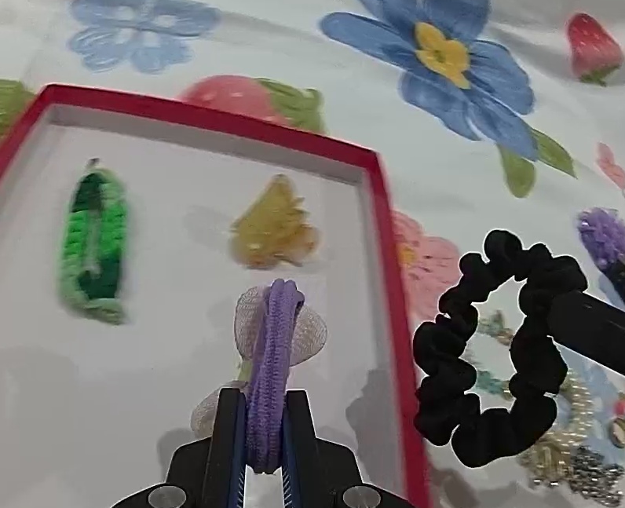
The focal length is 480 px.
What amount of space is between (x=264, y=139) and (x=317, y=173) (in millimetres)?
42

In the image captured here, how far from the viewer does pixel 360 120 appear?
350mm

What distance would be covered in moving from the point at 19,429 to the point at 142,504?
0.394ft

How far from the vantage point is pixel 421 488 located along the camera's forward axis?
177 mm

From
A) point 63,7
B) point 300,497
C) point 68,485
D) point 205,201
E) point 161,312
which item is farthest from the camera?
point 63,7

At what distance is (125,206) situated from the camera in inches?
9.56

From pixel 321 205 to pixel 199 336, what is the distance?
0.395ft

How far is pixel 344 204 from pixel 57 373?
0.20 metres

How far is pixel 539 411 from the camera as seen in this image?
0.16 metres

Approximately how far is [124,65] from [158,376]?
23.1cm

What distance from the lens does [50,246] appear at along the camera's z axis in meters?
0.21

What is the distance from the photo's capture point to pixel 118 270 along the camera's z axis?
0.21 meters

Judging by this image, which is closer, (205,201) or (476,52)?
(205,201)

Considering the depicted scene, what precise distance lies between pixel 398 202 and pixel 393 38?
0.746 ft

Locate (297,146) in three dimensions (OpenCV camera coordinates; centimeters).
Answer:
(-0.9, -6.7, 29.9)

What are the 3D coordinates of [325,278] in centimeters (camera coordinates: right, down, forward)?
(0.7, 1.3, 26.2)

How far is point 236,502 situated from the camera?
7.9 centimetres

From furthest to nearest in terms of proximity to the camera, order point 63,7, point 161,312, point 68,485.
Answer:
point 63,7, point 161,312, point 68,485

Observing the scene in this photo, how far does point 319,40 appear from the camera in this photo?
1.249ft

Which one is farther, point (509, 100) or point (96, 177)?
point (509, 100)

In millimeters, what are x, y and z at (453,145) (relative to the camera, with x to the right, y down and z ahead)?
(118, -90, 385)

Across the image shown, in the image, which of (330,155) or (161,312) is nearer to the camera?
(161,312)

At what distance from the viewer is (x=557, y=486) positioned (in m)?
0.24
